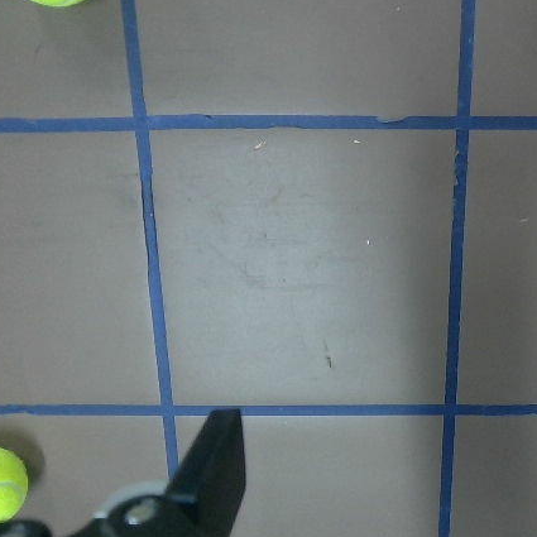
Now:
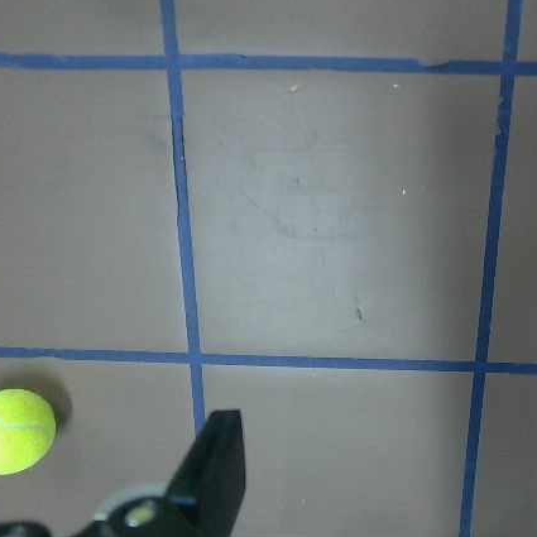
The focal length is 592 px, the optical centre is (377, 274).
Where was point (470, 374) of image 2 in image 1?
[440, 417]
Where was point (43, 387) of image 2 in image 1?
[16, 443]
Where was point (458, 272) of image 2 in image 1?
[423, 317]
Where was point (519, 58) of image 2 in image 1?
[473, 113]
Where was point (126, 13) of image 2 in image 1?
[95, 79]
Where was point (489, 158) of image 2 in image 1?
[449, 208]
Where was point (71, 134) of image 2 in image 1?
[42, 194]
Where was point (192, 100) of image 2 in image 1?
[160, 159]
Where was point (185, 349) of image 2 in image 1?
[157, 401]
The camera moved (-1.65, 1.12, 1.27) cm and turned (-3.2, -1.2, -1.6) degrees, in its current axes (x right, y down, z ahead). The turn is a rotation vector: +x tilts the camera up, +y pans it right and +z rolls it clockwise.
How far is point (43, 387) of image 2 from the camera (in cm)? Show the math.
In image 1: (16, 443)
Lens distortion: small
Without the rotation = (16, 443) rotated by (3.2, 1.2, 1.6) degrees = (34, 396)
Parallax in x = 34 − 43 = -9 px, too small to triangulate
Depth by eye ≈ 50.9 cm
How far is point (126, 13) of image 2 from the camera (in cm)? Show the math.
In image 1: (95, 79)
Lens distortion: small
Without the rotation = (95, 79) rotated by (3.2, 1.2, 1.6) degrees = (111, 36)
Parallax in y = 36 − 13 = 23 px
Pixels from centre = 36 − 274 = -238 px
Depth = (focal length × move down − pixels from centre × move ahead) / parallax = (592 × 1.12 − (-238) × 1.27) / 23 = (663.04 − (-302.26)) / 23 = 965.3 / 23 = 42.0 cm
